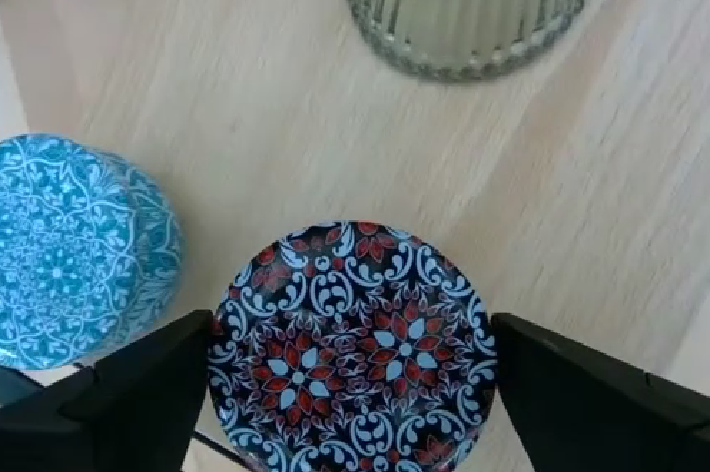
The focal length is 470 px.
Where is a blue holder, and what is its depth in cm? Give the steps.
Pixel: (52, 249)
Opposite edges: (57, 136), (57, 368)
Apparent size = 368 - 136 = 232 px
Physical size ≈ 6.0 cm
Depth = focal length · physical size / apparent size = 470 · 6.0 / 232 = 12.2 cm
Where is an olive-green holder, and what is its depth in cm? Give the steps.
Pixel: (467, 25)
Opposite edges: (361, 35), (561, 35)
Apparent size = 561 - 361 = 200 px
Physical size ≈ 5.7 cm
Depth = focal length · physical size / apparent size = 470 · 5.7 / 200 = 13.4 cm
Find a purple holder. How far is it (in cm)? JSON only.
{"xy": [352, 358], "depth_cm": 9.6}
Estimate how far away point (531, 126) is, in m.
0.134
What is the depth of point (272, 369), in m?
0.097
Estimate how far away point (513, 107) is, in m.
0.135
